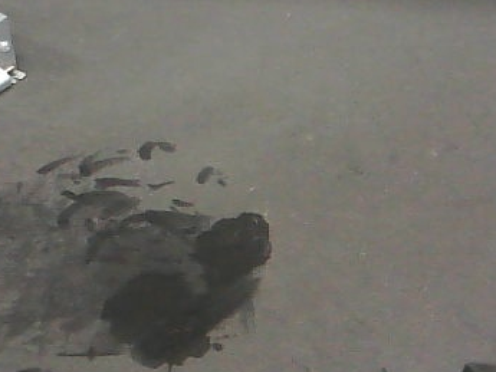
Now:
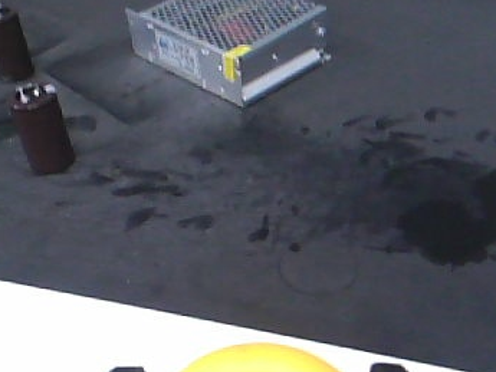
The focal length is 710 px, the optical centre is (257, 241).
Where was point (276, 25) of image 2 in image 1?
out of view
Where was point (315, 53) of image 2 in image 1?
[2, 72]
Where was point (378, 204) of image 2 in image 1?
[79, 286]
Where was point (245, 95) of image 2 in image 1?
out of view
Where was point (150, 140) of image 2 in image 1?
out of view
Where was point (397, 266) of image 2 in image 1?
out of view
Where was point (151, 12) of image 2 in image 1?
out of view
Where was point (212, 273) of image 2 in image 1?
out of view
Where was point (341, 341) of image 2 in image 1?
out of view
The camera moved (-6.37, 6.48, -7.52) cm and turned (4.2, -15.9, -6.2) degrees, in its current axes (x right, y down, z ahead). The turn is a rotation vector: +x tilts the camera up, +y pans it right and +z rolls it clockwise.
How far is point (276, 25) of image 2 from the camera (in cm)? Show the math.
Same point in image 1: out of view, so can't triangulate
Estimated depth ≈ 51.8 cm
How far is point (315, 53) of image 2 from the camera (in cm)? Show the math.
Same point in image 1: (2, 72)
Lens distortion: small
Corrected for the turn = (2, 72) rotated by (-4.2, 15.9, 6.2) degrees = (226, 119)
Parallax in x = 226 − 315 = -89 px
Pixels from centre = 226 − 257 = -31 px
Depth = (focal length × move right − pixels from centre × move ahead) / parallax = (710 × (-6.37) − (-31) × (-7.52)) / (-89) = (-4522.7 − 233.12) / (-89) = -4755.82 / (-89) = 53.4 cm
